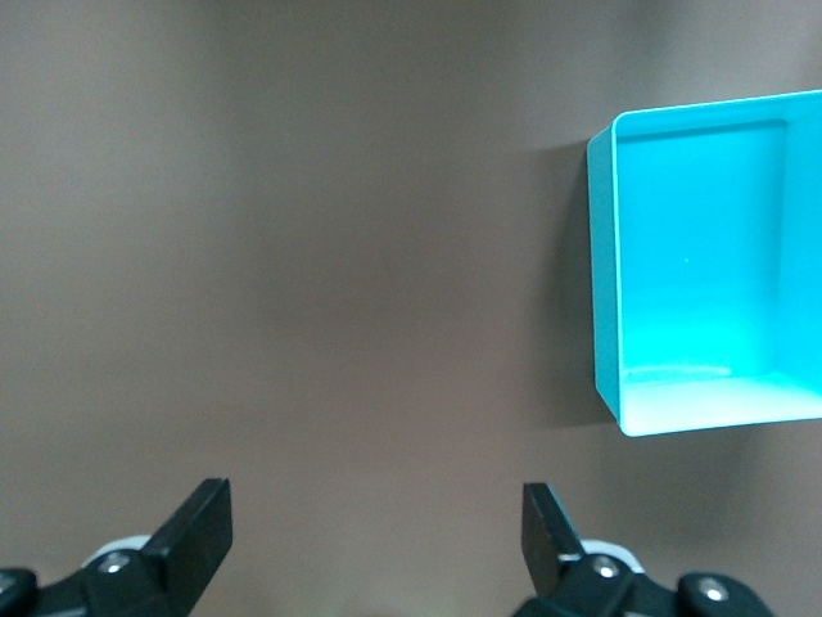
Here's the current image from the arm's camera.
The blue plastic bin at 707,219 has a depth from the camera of 566 millimeters.
